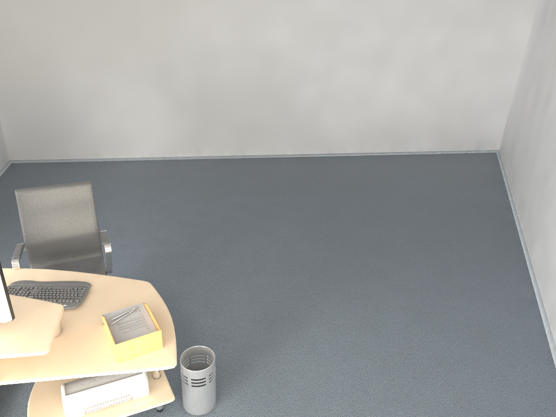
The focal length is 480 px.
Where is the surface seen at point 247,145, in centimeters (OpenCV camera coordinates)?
(-43, -88, 671)

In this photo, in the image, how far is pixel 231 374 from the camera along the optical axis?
324 centimetres

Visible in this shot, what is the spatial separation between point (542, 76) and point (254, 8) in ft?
11.3

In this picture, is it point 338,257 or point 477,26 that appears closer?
point 338,257

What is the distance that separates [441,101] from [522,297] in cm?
360

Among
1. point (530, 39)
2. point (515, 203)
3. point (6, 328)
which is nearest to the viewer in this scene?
point (6, 328)

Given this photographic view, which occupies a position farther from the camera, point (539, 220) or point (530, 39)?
point (530, 39)

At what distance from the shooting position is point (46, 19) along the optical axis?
5593 millimetres

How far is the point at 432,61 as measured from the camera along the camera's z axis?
21.6 ft

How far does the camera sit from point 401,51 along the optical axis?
254 inches

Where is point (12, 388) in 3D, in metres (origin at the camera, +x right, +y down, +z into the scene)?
(-1.69, 1.14, 3.06)

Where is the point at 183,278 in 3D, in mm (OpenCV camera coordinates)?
(-821, 609, 4174)

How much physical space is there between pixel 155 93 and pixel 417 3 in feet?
11.7

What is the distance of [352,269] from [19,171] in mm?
4365

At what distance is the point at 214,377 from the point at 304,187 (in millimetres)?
3393

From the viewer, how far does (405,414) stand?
3007mm

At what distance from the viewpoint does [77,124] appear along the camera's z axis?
6.20 m

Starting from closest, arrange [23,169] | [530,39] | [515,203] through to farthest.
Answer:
[515,203], [23,169], [530,39]

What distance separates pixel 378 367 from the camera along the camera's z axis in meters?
3.35

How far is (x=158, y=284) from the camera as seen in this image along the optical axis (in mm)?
4093

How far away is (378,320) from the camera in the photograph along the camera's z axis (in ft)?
12.5

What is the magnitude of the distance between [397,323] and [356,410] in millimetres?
937

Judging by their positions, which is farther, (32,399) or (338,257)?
(338,257)
